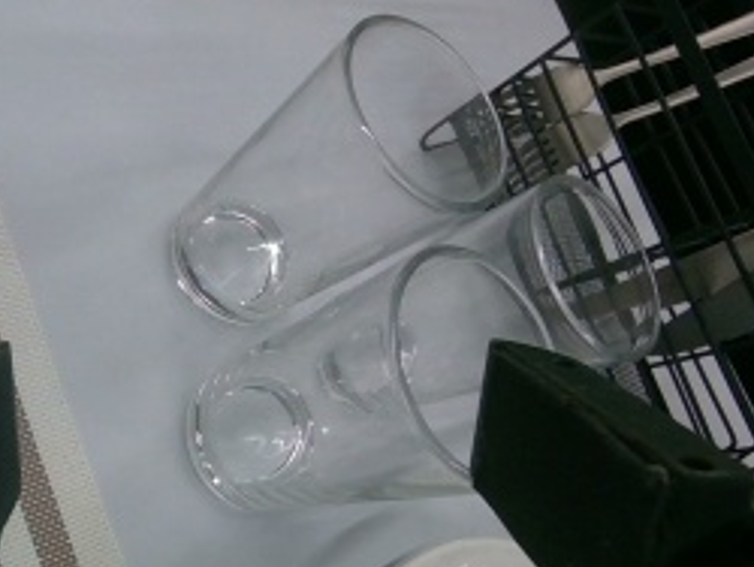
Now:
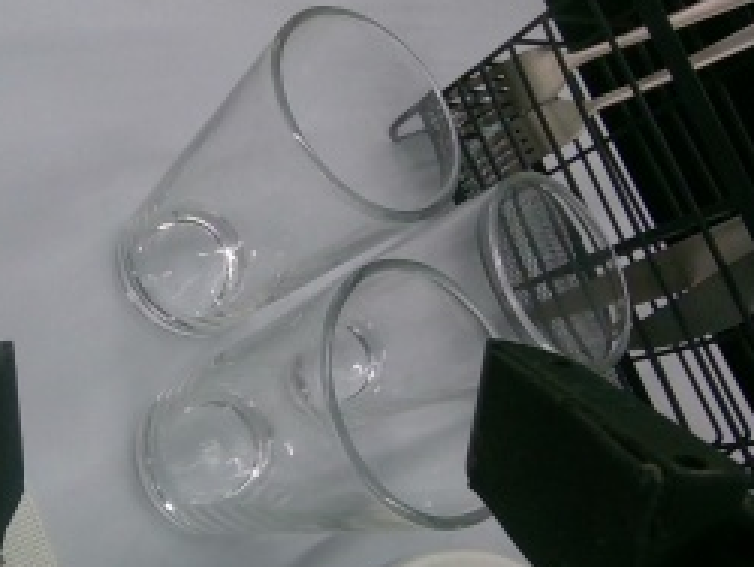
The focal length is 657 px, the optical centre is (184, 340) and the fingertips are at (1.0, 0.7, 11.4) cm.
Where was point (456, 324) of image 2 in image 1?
[500, 315]
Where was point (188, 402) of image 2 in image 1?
[233, 386]
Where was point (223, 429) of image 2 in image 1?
[266, 412]
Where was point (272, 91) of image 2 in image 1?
[343, 86]
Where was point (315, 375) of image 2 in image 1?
[354, 364]
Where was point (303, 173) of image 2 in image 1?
[358, 168]
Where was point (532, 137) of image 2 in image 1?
[560, 148]
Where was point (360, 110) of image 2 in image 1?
[397, 120]
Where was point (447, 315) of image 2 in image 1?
[493, 305]
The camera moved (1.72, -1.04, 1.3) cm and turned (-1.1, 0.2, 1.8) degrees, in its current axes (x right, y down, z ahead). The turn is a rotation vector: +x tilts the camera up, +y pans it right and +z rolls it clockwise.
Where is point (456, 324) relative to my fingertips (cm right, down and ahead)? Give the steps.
In image 1: (500, 315)
Lens distortion: small
With the camera's turn undone = (500, 315) rotated by (1.1, -0.2, -1.8) degrees = (496, 293)
Parallax in x = 496 - 456 = 40 px
Pixels from centre = 496 - 184 = 312 px
Depth = (focal length * move right - pixels from centre * move ahead) / parallax = (657 * 1.72 - 312 * 1.3) / 40 = (1130.04 - 405.6) / 40 = 724.44 / 40 = 18.1 cm
Right of the camera = (x - centre x) * depth / focal length = (456 - 184) * 18.1 / 657 = 7.5 cm
Down from the camera = (y - centre y) * depth / focal length = (324 - 340) * 18.1 / 657 = -0.4 cm
From the fingertips = (right, down, depth) - fingertips = (7.5, -0.4, 18.1) - (1.0, 0.7, 11.4) = (6.5, -1.1, 6.7) cm
Between the fingers? no
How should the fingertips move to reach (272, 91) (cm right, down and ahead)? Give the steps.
In image 1: (343, 86)
Lens distortion: small
With the camera's turn undone = (343, 86) rotated by (1.1, -0.2, -1.8) degrees = (333, 67)
Parallax in x = 333 - 272 = 61 px
Pixels from centre = 333 - 184 = 149 px
Depth = (focal length * move right - pixels from centre * move ahead) / parallax = (657 * 1.72 - 149 * 1.3) / 61 = (1130.04 - 193.7) / 61 = 936.34 / 61 = 15.3 cm
Right of the camera = (x - centre x) * depth / focal length = (272 - 184) * 15.3 / 657 = 2.0 cm
Down from the camera = (y - centre y) * depth / focal length = (91 - 340) * 15.3 / 657 = -5.8 cm
From the fingertips = (right, down, depth) - fingertips = (2.0, -5.8, 15.3) - (1.0, 0.7, 11.4) = (1.0, -6.5, 3.9) cm
Between the fingers? no
